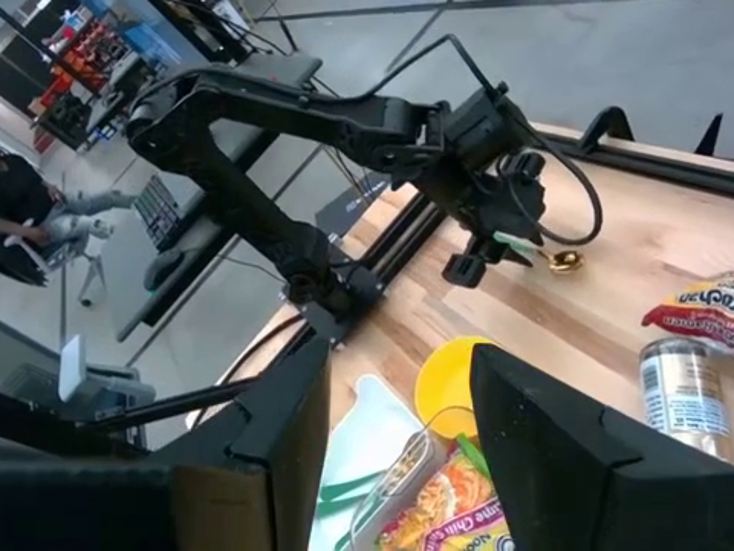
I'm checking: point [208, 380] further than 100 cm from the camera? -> Yes
